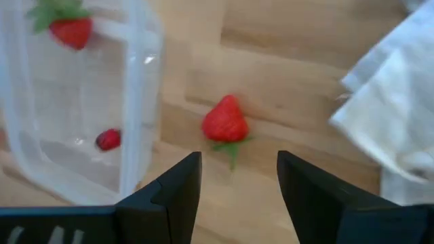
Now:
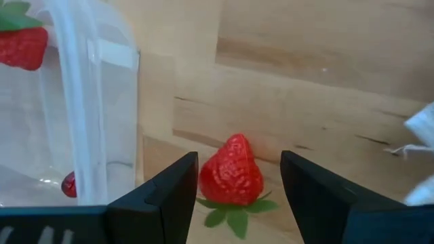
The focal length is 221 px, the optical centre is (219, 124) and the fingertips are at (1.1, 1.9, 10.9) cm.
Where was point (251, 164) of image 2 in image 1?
[238, 114]
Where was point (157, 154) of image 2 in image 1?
[173, 117]
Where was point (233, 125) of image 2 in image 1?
[230, 90]
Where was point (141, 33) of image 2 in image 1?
[165, 23]
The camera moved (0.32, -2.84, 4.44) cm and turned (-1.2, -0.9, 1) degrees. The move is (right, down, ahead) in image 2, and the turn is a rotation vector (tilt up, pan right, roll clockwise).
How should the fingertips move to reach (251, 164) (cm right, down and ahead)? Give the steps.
In image 1: (238, 114)
Lens distortion: small
Without the rotation = (238, 114) rotated by (1.2, 0.9, -1) degrees = (241, 109)
Shift in y = 109 - 164 = -55 px
Pixels from centre = 109 - 124 = -15 px
Depth = (focal length * move down - pixels from centre * move ahead) / shift = (221 * (-2.84) - (-15) * 4.44) / (-55) = (-627.64 - (-66.6)) / (-55) = -561.04 / (-55) = 10.2 cm
Right of the camera = (x - centre x) * depth / focal length = (251 - 219) * 10.2 / 221 = 1.5 cm
Down from the camera = (y - centre y) * depth / focal length = (164 - 124) * 10.2 / 221 = 1.8 cm
Offset = (right, down, depth) - fingertips = (1.5, 1.8, 10.2) - (1.1, 1.9, 10.9) = (0.4, -0.1, -0.7) cm
Between the fingers? yes
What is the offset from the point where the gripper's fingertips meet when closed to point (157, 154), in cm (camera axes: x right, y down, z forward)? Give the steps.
In image 1: (173, 117)
Lens distortion: small
Without the rotation = (173, 117) rotated by (1.2, 0.9, -1) degrees = (176, 113)
Shift in y = 113 - 154 = -41 px
Pixels from centre = 113 - 124 = -11 px
Depth = (focal length * move down - pixels from centre * move ahead) / shift = (221 * (-2.84) - (-11) * 4.44) / (-41) = (-627.64 - (-48.84)) / (-41) = -578.8 / (-41) = 14.1 cm
Right of the camera = (x - centre x) * depth / focal length = (157 - 219) * 14.1 / 221 = -4.0 cm
Down from the camera = (y - centre y) * depth / focal length = (154 - 124) * 14.1 / 221 = 1.9 cm
Offset = (right, down, depth) - fingertips = (-4.0, 1.9, 14.1) - (1.1, 1.9, 10.9) = (-5.1, 0.0, 3.2) cm
Between the fingers? no
